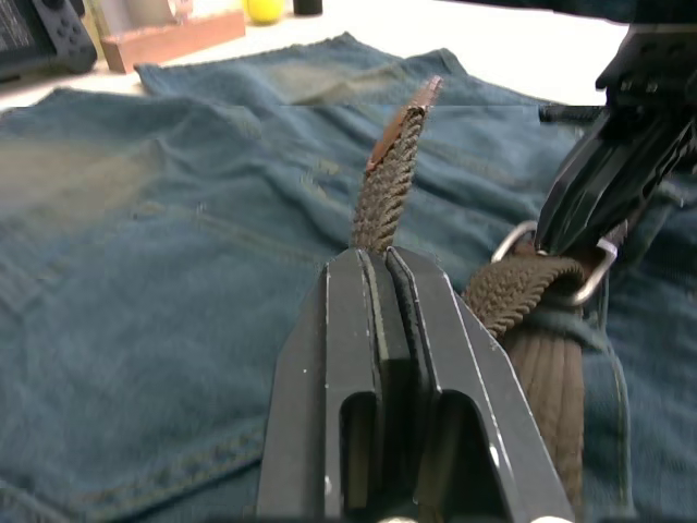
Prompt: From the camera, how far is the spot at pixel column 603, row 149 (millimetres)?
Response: I'd say 189mm.

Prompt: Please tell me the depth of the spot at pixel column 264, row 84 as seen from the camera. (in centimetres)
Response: The camera is 43.6cm from the spot at pixel column 264, row 84.

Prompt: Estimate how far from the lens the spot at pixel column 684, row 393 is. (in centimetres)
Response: It's about 15.6cm away.

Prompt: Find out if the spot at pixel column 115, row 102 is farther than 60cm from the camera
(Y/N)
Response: N

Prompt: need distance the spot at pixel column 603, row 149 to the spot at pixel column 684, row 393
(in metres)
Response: I get 0.106m.

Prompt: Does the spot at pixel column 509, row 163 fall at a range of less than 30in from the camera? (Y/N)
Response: Y

